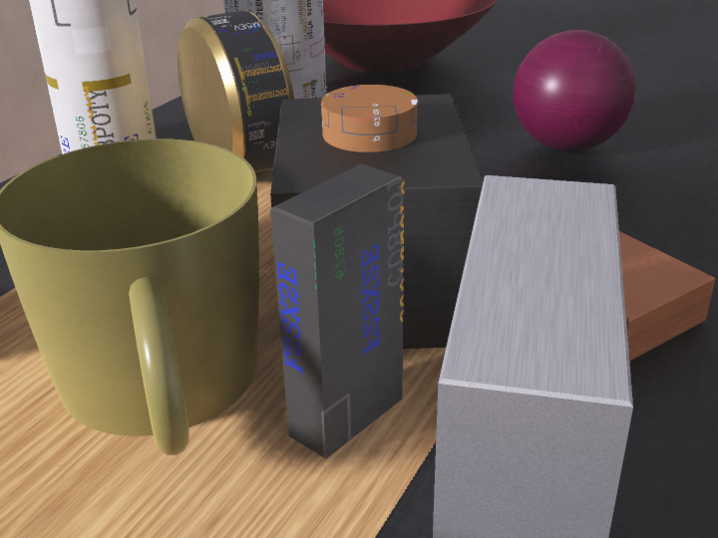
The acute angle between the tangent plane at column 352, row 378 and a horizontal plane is 90 deg.
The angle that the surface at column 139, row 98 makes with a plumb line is 0 deg.
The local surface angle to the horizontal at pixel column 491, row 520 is 90 deg.
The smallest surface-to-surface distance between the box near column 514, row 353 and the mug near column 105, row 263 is 73 millimeters.
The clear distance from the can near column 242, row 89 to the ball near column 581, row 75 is 127 millimeters.
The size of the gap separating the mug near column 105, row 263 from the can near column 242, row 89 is 100 millimeters.
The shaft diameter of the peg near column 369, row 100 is 37 millimeters.
